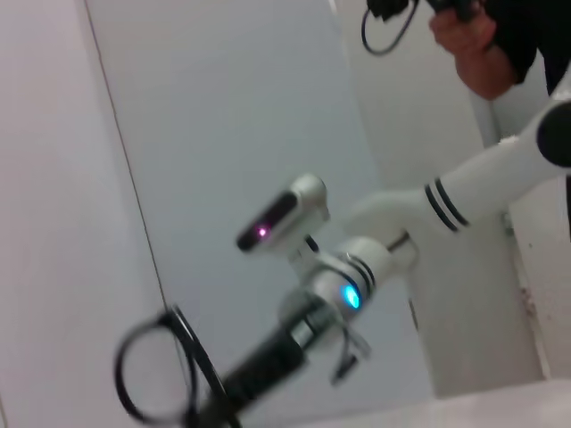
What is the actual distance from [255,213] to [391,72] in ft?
4.63

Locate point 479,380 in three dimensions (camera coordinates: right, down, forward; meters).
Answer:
(0.761, 0.625, 2.088)

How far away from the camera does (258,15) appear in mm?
820

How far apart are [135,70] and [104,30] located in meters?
0.08

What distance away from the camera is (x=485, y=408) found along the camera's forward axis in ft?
2.46

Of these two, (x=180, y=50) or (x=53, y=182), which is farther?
(x=180, y=50)

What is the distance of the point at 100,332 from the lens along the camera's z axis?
2.293 feet

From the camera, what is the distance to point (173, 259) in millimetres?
881

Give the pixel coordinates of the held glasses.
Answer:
[159,375]

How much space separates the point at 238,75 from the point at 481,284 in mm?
1599

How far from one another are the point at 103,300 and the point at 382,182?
1.417ft

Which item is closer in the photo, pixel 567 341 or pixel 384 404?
pixel 384 404

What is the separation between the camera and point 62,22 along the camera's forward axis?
2.641 feet

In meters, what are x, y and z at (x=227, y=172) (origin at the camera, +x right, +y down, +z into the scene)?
(-0.081, -0.069, 0.850)

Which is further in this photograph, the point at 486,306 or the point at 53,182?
the point at 486,306

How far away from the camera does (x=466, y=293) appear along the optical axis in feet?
6.88

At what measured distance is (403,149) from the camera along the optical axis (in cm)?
206.0

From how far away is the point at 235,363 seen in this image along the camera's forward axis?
2.871 ft
